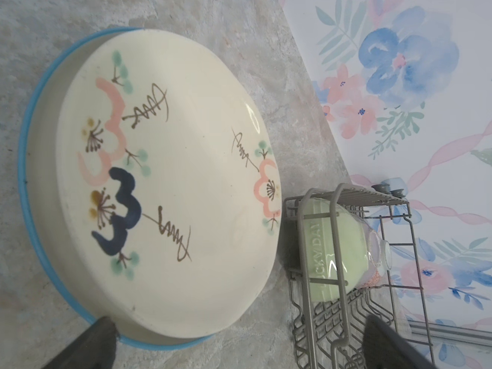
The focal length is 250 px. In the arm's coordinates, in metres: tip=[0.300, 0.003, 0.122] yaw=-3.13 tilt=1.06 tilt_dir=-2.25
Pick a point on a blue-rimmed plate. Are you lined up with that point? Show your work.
Blue-rimmed plate: at (24, 171)
Where the gripper would land if lowered vertically: (146, 310)
Gap right in the picture ≈ -0.061 m
Gap up in the picture ≈ 0.059 m
Picture right, in the arm's axes = (cos(yaw), sin(yaw)) = (cos(-3.13), sin(-3.13)) = (-1.000, -0.012)
Picture up, in the arm's axes = (-sin(yaw), cos(yaw)) = (0.012, -1.000)
Move = gap right × picture right + gap up × picture up = -0.061 × (-1.000, -0.012) + 0.059 × (0.012, -1.000) = (0.062, -0.058) m
Goal = tip + move = (0.300, 0.003) + (0.062, -0.058) = (0.362, -0.055) m
Distance to move = √(0.062² + (-0.058)²) = 0.085 m
Lined up (within 0.02 m)? 0.085 ≥ 0.02, so no
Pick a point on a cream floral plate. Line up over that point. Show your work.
Cream floral plate: at (165, 187)
Where the gripper would land if lowered vertically: (146, 310)
Gap right in the picture ≈ 0.015 m
Gap up in the picture ≈ 0.069 m
Picture right, in the arm's axes = (cos(yaw), sin(yaw)) = (cos(-3.13), sin(-3.13)) = (-1.000, -0.012)
Picture up, in the arm's axes = (-sin(yaw), cos(yaw)) = (0.012, -1.000)
Move = gap right × picture right + gap up × picture up = 0.015 × (-1.000, -0.012) + 0.069 × (0.012, -1.000) = (-0.014, -0.069) m
Goal = tip + move = (0.300, 0.003) + (-0.014, -0.069) = (0.286, -0.066) m
Distance to move = √((-0.014)² + (-0.069)²) = 0.070 m
Already lined up (within 0.02 m)? 0.070 ≥ 0.02, so no
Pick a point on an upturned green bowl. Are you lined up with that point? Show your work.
Upturned green bowl: at (352, 250)
Where the gripper would land if lowered vertically: (146, 310)
Gap right in the picture ≈ 0.202 m
Gap up in the picture ≈ 0.031 m
Picture right, in the arm's axes = (cos(yaw), sin(yaw)) = (cos(-3.13), sin(-3.13)) = (-1.000, -0.012)
Picture up, in the arm's axes = (-sin(yaw), cos(yaw)) = (0.012, -1.000)
Move = gap right × picture right + gap up × picture up = 0.202 × (-1.000, -0.012) + 0.031 × (0.012, -1.000) = (-0.202, -0.033) m
Goal = tip + move = (0.300, 0.003) + (-0.202, -0.033) = (0.098, -0.030) m
Distance to move = √((-0.202)² + (-0.033)²) = 0.205 m
Lined up (within 0.02 m)? 0.205 ≥ 0.02, so no
